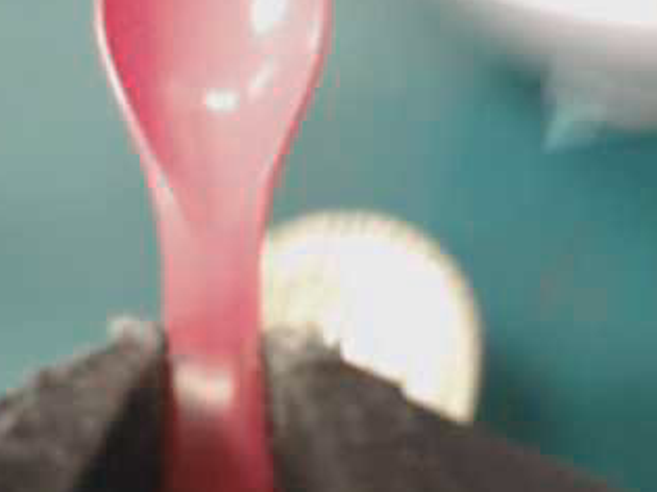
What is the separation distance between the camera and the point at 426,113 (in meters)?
0.36

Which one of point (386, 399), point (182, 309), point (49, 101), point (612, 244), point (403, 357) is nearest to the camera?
point (386, 399)

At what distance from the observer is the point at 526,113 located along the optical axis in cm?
35.5

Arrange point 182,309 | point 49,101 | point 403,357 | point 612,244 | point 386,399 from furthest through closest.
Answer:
point 49,101, point 612,244, point 403,357, point 182,309, point 386,399

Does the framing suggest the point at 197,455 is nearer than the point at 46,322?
Yes

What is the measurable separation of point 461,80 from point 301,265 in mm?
97

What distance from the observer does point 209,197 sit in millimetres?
158

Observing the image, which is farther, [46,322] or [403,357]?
[46,322]

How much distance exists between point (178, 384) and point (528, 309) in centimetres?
18.1

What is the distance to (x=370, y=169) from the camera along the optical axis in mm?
349

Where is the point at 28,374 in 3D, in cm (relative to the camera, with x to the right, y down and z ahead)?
(-7.2, 3.1, 32.0)

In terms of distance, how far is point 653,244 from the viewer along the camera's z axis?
32.2 cm

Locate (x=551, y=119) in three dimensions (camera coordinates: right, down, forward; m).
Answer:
(0.056, -0.032, 0.349)

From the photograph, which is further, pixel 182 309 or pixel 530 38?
pixel 530 38

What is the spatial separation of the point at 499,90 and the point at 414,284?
9.6 cm

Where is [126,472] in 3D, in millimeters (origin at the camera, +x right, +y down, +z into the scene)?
(-18, 20, 118)

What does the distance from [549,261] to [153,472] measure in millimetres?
201

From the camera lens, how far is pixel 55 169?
36.4 cm

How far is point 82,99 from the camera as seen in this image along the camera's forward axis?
15.00 inches

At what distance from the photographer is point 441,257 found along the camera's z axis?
327 mm

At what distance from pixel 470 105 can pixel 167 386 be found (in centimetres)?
22.9

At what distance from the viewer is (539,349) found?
30.7cm

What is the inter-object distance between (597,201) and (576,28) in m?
0.06
